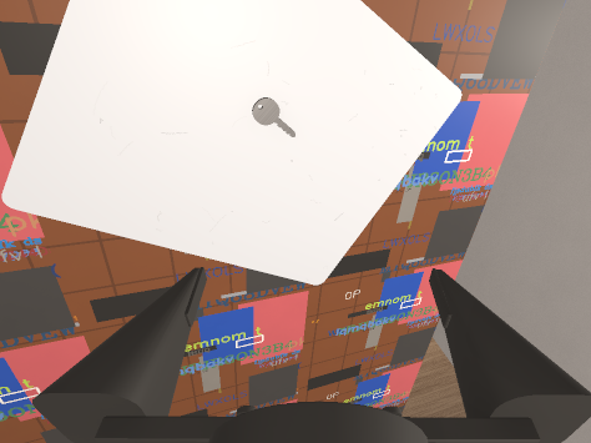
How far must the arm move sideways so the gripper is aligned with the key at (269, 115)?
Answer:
left 0.039 m
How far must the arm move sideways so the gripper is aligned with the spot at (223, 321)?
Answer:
left 0.107 m
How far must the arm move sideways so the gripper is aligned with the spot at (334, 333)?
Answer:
right 0.022 m
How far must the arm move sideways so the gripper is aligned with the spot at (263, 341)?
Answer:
left 0.069 m
